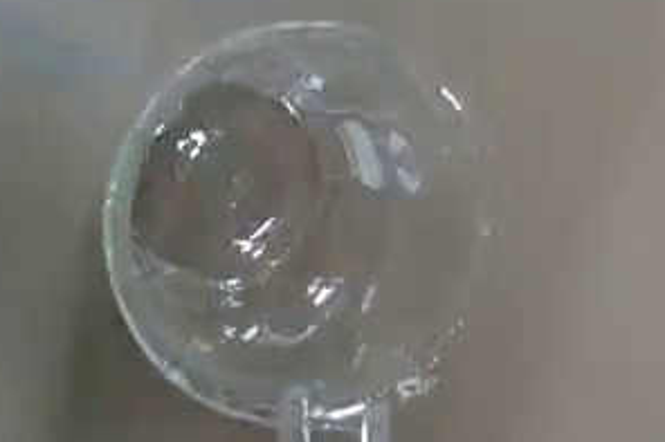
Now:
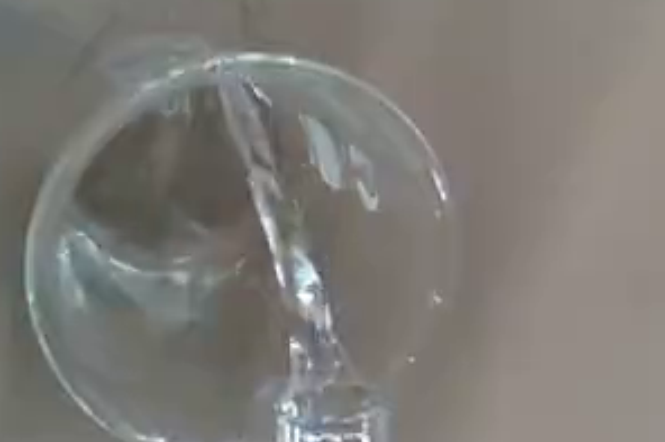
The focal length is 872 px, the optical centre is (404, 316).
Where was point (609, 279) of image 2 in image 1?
[645, 283]
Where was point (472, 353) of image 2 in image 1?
[518, 362]
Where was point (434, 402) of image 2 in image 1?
[484, 413]
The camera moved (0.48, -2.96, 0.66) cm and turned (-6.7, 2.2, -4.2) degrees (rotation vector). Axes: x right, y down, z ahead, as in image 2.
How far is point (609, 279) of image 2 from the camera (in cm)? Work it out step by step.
Match in image 1: (645, 283)
Lens distortion: small
Corrected for the turn = (645, 283) rotated by (6.7, -2.2, 4.2) degrees = (617, 198)
Shift in y = 198 - 279 = -81 px
Pixels from centre = 198 - 316 = -118 px
Depth = (focal length · move down - pixels from centre · move ahead) / shift = (872 · (-2.96) - (-118) · 0.66) / (-81) = (-2581.12 - (-77.88)) / (-81) = -2503.24 / (-81) = 30.9 cm
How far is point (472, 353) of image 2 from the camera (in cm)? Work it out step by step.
Match in image 1: (518, 362)
Lens distortion: small
Corrected for the turn = (518, 362) rotated by (6.7, -2.2, 4.2) degrees = (484, 267)
Shift in y = 267 - 353 = -86 px
Pixels from centre = 267 - 316 = -49 px
Depth = (focal length · move down - pixels from centre · move ahead) / shift = (872 · (-2.96) - (-49) · 0.66) / (-86) = (-2581.12 - (-32.34)) / (-86) = -2548.78 / (-86) = 29.6 cm
